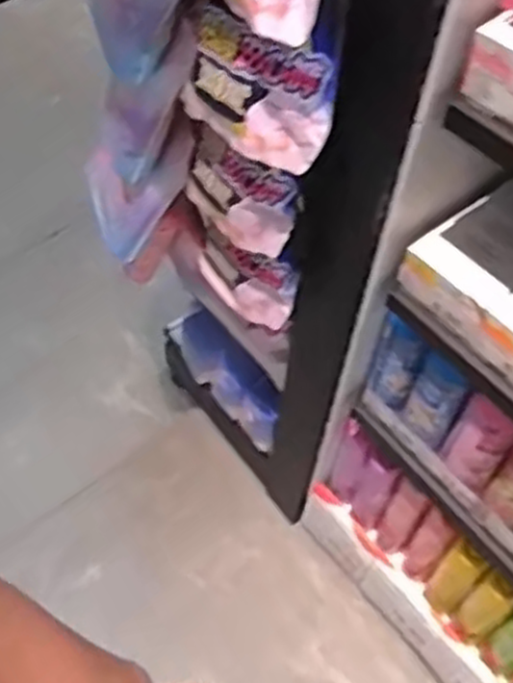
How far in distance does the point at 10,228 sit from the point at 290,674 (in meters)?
1.090

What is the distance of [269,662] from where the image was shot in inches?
53.18

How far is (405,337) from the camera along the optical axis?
0.935m

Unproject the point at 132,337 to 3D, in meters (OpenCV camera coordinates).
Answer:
(-0.279, -0.013, 1.674)

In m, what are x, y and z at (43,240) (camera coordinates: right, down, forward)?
(-0.506, -0.237, 1.721)

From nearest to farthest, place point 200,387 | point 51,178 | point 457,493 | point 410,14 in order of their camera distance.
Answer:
1. point 410,14
2. point 457,493
3. point 200,387
4. point 51,178

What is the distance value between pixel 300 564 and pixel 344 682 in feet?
0.589

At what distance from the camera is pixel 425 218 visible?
0.811m

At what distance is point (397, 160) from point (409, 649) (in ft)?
3.052

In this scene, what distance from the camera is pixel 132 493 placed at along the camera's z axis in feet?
4.769

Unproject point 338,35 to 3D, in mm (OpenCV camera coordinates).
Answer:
(70, -258, 608)

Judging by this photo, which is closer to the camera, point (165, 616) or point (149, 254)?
point (149, 254)

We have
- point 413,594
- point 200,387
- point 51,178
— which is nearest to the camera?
point 413,594

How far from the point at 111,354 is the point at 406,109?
45.87 inches

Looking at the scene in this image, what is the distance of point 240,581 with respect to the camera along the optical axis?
1.403 metres

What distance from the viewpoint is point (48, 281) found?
1712mm

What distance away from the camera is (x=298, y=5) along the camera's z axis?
0.548m

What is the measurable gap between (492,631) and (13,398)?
1.047 meters

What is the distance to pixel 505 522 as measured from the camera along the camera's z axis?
0.991 meters

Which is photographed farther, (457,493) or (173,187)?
(457,493)

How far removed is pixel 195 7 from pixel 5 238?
3.881 ft

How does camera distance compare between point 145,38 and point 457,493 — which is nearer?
point 145,38

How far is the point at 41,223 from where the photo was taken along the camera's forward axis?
171.9 cm
